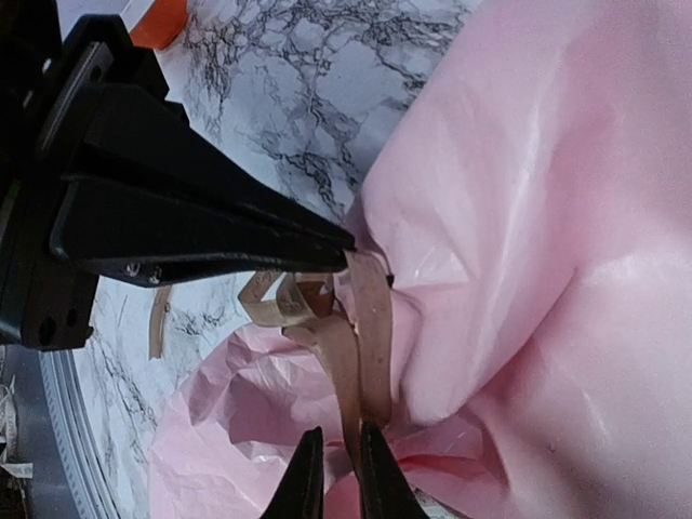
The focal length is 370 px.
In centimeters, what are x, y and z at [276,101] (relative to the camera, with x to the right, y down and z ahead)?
(-3.8, -9.8, 22.0)

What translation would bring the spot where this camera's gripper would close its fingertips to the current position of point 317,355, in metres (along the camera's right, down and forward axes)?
(-0.007, -0.021, 0.020)

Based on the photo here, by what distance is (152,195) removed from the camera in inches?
3.13

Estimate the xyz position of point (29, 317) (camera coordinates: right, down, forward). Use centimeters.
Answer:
(-7.1, 1.4, 6.5)

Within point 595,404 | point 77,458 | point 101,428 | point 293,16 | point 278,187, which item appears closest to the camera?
point 595,404

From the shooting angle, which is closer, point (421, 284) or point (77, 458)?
point (421, 284)

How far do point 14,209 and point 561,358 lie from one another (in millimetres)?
141

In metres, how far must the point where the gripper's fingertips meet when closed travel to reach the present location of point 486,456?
0.04

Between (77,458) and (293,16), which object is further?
(77,458)

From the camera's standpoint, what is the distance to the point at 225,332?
0.655 ft

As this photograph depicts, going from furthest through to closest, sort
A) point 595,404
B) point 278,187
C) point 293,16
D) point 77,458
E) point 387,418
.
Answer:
point 77,458 → point 293,16 → point 278,187 → point 387,418 → point 595,404

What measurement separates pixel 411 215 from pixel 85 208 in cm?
7.8

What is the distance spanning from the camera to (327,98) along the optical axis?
0.20 metres

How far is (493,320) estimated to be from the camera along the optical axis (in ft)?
0.22

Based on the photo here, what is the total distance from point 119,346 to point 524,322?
294 mm

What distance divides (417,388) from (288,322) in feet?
0.16

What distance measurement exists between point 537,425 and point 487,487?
2.4 centimetres

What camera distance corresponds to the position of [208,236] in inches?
3.38

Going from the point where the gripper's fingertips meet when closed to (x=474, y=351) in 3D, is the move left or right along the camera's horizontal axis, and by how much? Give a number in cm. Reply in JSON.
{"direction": "right", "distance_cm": 2.7}

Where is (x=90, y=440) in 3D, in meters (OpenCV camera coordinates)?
(-0.235, 0.175, 0.272)

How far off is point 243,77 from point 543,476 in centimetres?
28.2

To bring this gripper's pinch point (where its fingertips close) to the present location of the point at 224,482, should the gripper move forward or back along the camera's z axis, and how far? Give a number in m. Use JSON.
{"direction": "forward", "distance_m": 0.040}

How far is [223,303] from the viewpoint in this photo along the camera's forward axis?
205 millimetres

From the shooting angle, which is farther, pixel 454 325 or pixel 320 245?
pixel 320 245

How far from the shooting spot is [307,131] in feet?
0.66

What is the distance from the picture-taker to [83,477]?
0.901ft

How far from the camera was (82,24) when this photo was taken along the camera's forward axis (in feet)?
0.26
